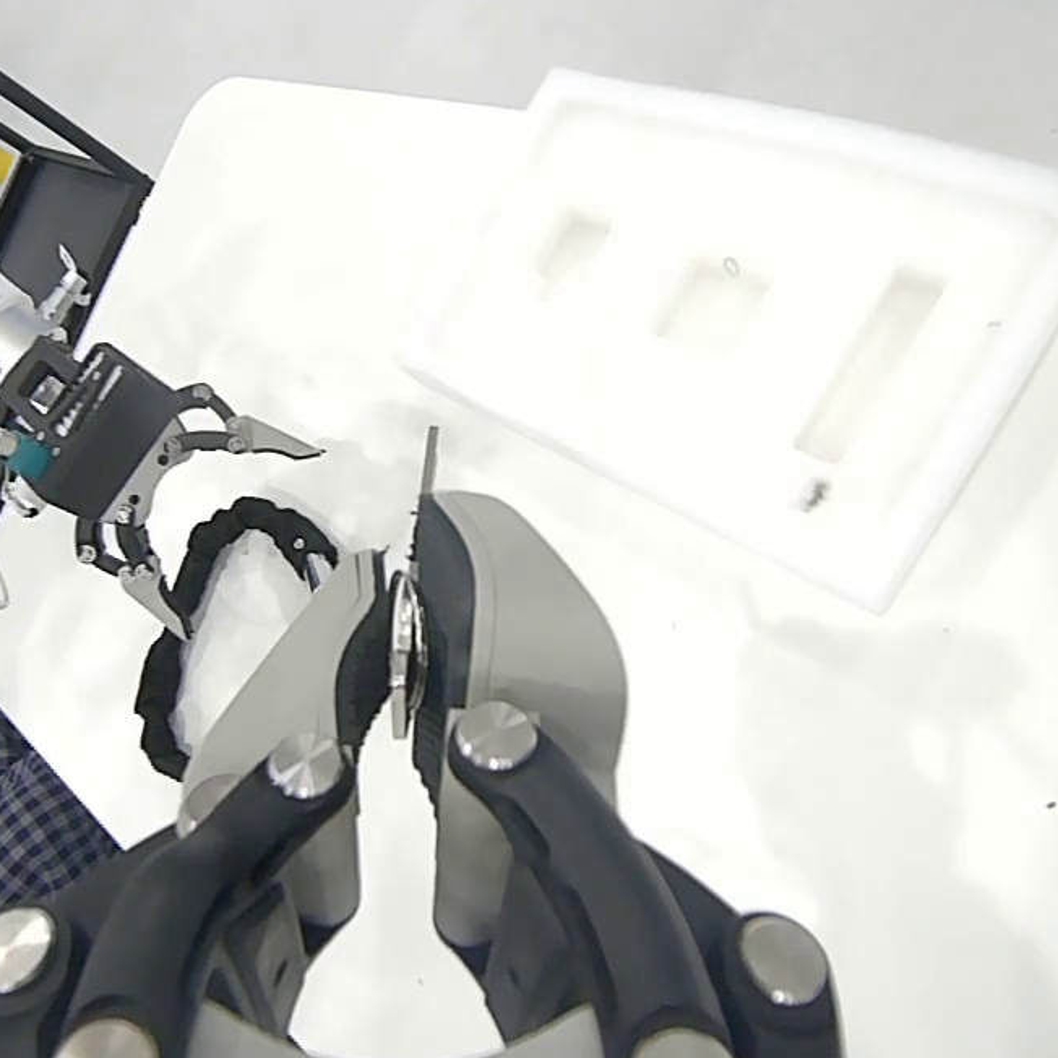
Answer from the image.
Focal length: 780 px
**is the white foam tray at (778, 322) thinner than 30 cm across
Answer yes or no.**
yes

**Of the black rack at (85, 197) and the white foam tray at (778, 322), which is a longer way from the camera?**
the black rack

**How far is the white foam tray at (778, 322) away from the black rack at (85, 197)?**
approx. 42.2 in

